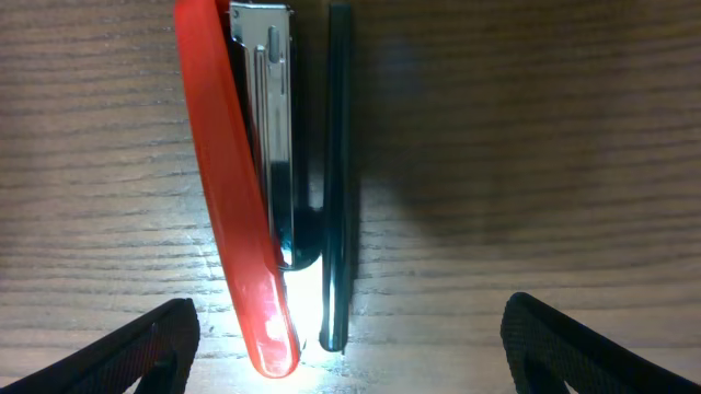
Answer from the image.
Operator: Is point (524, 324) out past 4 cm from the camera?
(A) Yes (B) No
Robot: A
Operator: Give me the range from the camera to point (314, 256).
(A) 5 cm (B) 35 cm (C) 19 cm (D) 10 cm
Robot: D
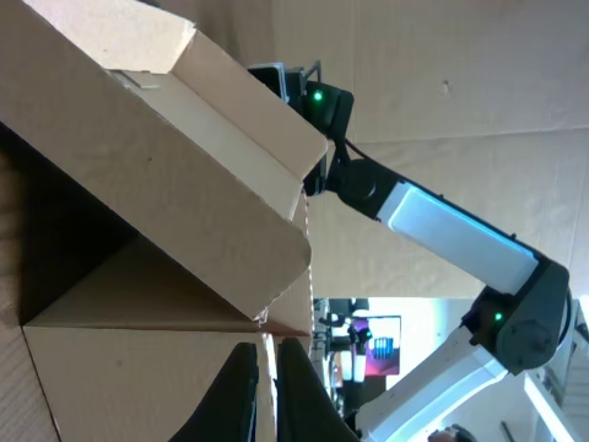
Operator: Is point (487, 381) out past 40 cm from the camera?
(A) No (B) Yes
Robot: B
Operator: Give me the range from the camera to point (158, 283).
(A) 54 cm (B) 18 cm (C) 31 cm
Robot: B
